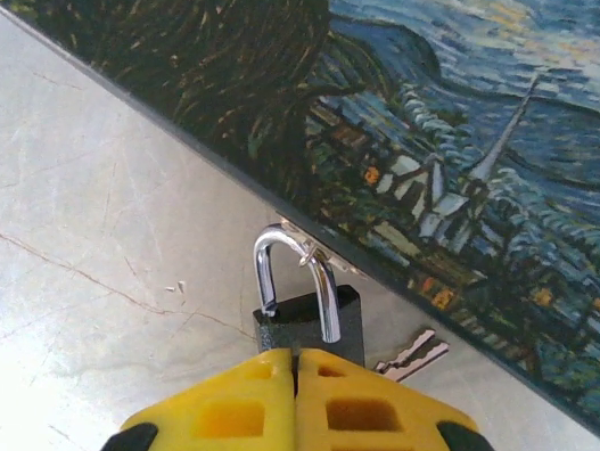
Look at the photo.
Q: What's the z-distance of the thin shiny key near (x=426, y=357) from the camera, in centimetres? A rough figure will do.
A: The depth is 15cm.
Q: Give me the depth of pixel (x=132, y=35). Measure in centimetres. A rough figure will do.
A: Somewhere near 7cm.
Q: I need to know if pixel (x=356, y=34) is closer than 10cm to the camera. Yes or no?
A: Yes
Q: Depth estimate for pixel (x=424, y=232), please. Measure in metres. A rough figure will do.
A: It's 0.08m away.
